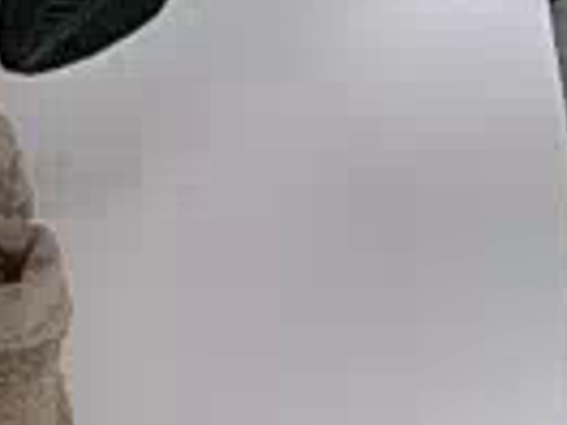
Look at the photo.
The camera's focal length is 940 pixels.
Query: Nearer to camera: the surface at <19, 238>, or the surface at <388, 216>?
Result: surface at <19, 238>
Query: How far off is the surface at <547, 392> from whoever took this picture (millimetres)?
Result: 651
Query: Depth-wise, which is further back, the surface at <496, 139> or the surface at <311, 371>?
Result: surface at <496, 139>
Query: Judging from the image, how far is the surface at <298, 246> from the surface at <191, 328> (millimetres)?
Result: 86
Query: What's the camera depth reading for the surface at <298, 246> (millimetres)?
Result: 491
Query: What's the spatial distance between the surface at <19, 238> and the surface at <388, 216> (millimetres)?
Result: 269
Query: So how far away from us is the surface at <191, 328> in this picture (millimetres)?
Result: 430
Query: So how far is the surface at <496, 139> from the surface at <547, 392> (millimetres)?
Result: 171
